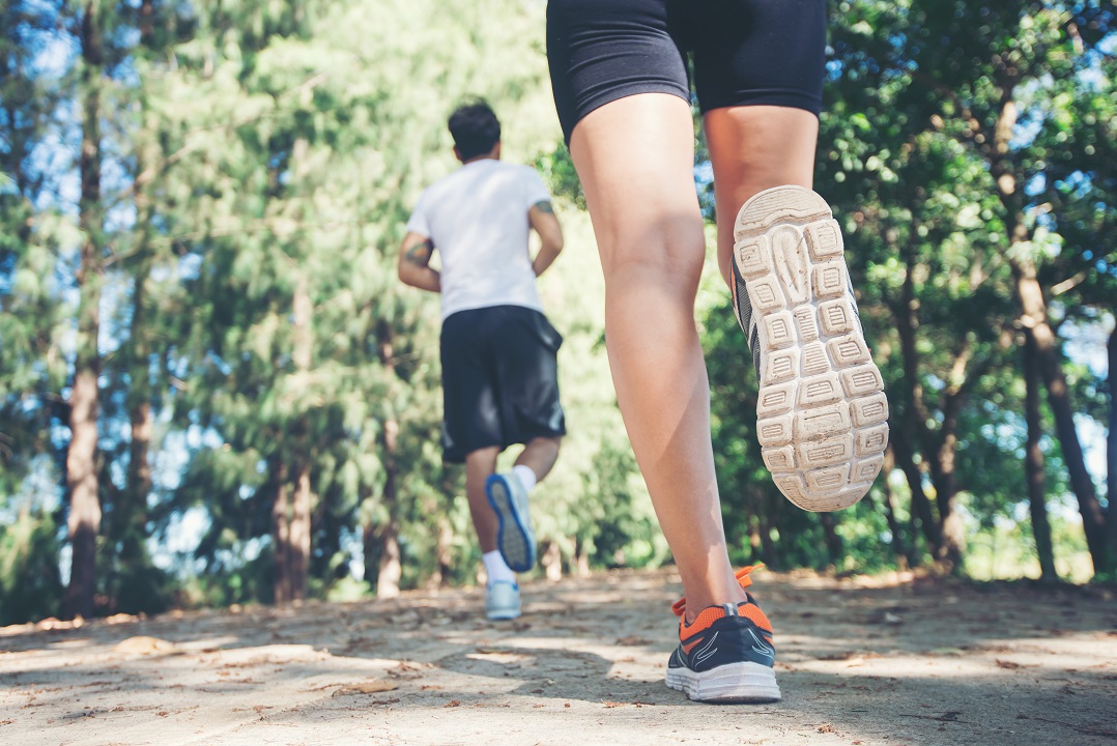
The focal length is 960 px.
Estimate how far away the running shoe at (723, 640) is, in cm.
151.4
